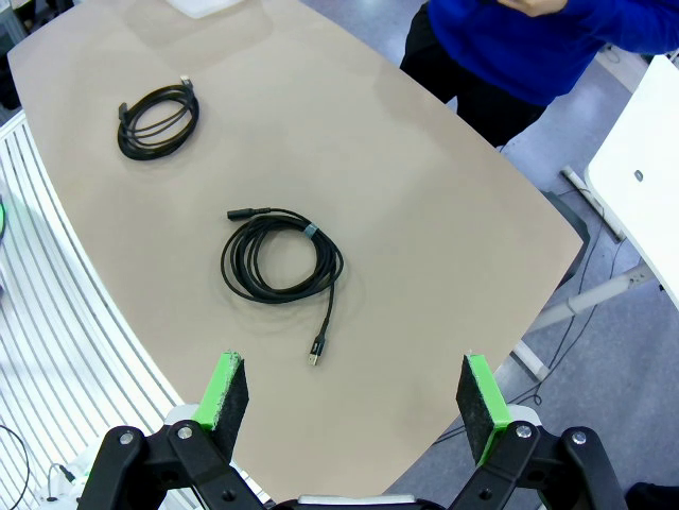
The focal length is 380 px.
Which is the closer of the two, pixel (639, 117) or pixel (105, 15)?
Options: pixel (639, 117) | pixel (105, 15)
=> pixel (105, 15)
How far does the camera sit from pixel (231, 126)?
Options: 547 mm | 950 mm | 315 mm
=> 547 mm
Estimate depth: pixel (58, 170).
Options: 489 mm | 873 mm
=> 489 mm
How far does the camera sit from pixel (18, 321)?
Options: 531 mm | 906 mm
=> 531 mm
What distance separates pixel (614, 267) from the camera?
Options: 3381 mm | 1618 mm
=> 1618 mm
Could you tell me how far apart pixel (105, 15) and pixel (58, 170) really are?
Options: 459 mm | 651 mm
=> 459 mm
